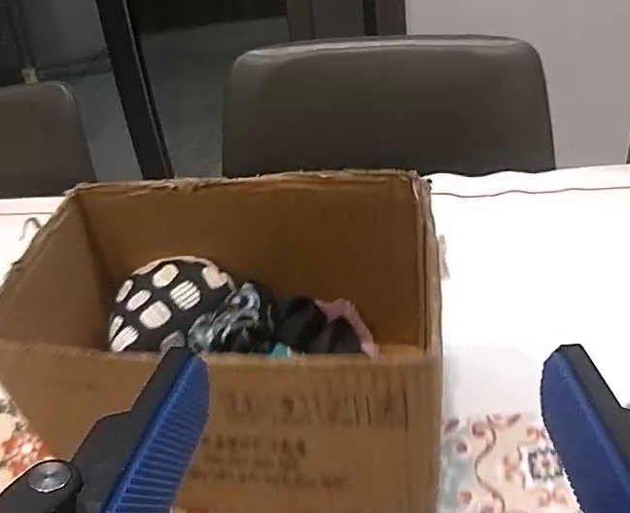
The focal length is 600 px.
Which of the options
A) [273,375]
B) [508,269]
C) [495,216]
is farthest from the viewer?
[495,216]

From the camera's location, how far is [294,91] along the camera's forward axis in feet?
2.153

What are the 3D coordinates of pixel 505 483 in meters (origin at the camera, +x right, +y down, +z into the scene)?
(0.113, 0.142, 0.338)

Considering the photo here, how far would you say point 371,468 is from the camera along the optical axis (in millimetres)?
283

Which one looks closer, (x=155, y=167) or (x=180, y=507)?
(x=180, y=507)

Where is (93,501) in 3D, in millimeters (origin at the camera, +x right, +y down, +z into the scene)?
(-32, 36, 78)

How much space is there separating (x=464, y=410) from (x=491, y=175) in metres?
0.288

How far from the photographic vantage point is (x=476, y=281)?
480mm

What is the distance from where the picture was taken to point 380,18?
4.267 ft

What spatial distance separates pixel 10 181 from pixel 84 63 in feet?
3.308

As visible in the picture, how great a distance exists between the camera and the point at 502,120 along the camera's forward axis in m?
0.623

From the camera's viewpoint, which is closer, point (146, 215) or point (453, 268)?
point (146, 215)

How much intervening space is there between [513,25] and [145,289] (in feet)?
3.903

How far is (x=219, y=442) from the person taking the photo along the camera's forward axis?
284 mm

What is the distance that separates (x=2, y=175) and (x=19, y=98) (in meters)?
0.104

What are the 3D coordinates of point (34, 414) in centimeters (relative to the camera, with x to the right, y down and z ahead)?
(-15.6, 8.9, 29.9)

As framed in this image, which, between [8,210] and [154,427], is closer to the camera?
[154,427]

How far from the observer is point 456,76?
2.040 feet

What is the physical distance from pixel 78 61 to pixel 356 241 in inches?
58.68

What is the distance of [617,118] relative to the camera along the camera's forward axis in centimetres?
138.5

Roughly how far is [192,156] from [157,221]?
1.912m

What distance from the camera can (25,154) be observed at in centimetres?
69.6

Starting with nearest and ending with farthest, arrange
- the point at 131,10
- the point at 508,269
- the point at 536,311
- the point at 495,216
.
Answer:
the point at 536,311, the point at 508,269, the point at 495,216, the point at 131,10
